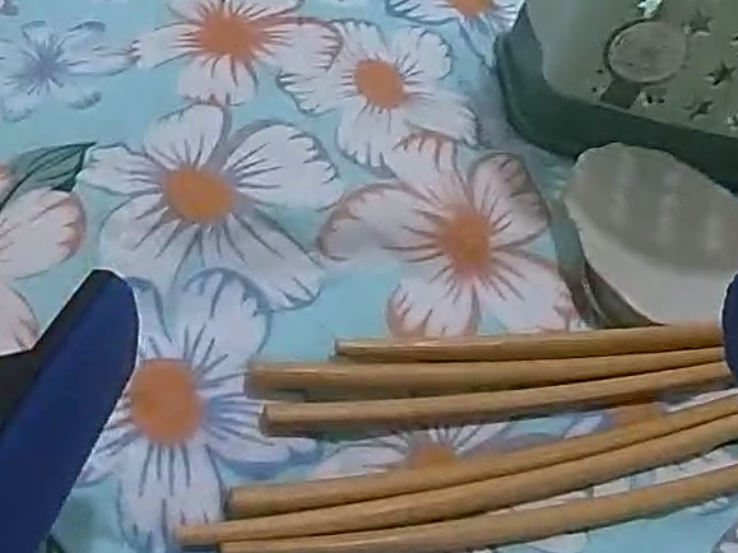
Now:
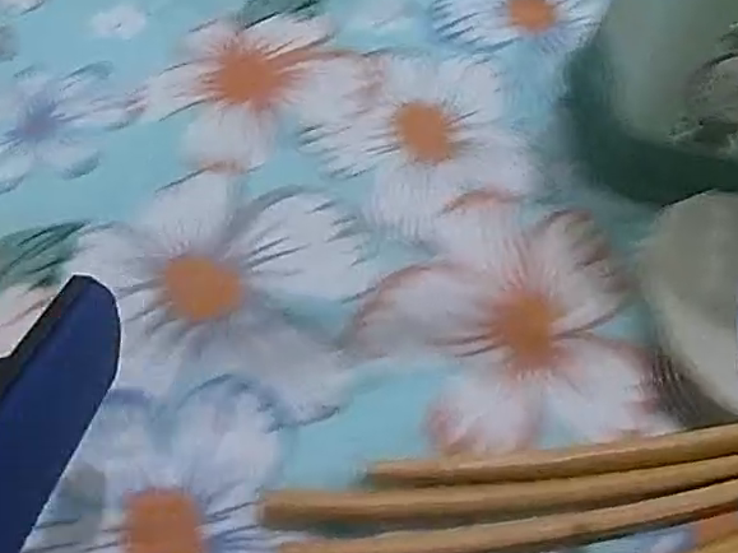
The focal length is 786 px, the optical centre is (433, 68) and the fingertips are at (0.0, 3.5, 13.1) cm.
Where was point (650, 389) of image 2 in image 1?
[571, 296]
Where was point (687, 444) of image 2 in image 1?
[603, 340]
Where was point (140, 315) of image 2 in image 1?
[145, 215]
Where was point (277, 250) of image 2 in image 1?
[260, 168]
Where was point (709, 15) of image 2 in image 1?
out of view
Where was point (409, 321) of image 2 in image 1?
[371, 230]
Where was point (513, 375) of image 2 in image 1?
[457, 277]
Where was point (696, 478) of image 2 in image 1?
[613, 369]
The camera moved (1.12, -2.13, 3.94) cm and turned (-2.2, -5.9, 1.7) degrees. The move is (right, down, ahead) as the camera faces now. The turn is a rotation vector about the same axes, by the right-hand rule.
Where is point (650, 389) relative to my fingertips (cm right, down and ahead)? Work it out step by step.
Same point in image 1: (571, 296)
Lens distortion: too large to triangulate
Depth ≈ 17.1 cm
Right of the camera ≈ 5.2 cm
Down from the camera ≈ 7.7 cm
Offset = (right, down, depth) - fingertips = (5.2, 7.7, 17.1) - (0.0, 3.5, 13.1) = (5.2, 4.2, 4.0) cm
Between the fingers? no
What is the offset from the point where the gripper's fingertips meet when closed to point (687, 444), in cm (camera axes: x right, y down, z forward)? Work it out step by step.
Same point in image 1: (603, 340)
Lens distortion: too large to triangulate
Depth ≈ 15.5 cm
Right of the camera ≈ 5.7 cm
Down from the camera ≈ 8.4 cm
Offset = (right, down, depth) - fingertips = (5.7, 8.4, 15.5) - (0.0, 3.5, 13.1) = (5.7, 4.9, 2.4) cm
Between the fingers? no
